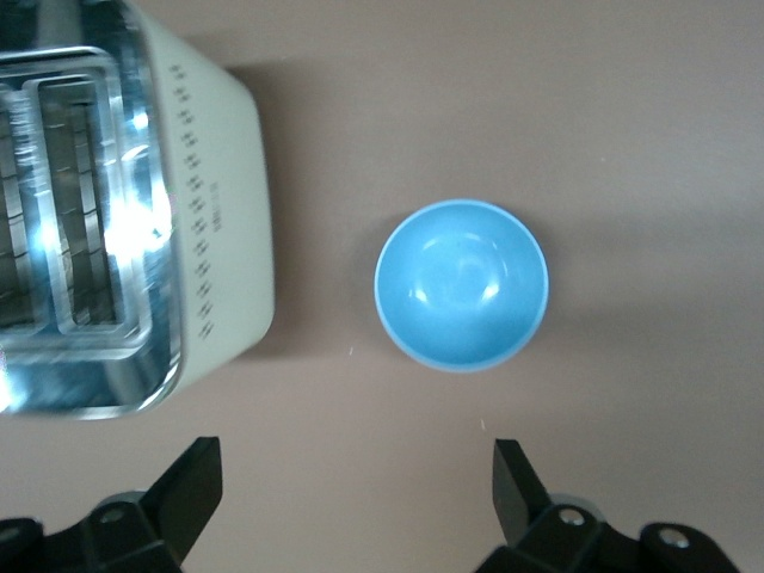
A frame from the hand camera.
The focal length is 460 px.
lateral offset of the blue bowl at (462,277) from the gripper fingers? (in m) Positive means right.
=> 0.07
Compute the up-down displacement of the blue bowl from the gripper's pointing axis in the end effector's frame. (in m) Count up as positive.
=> 0.05
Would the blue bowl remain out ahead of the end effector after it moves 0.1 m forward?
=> yep
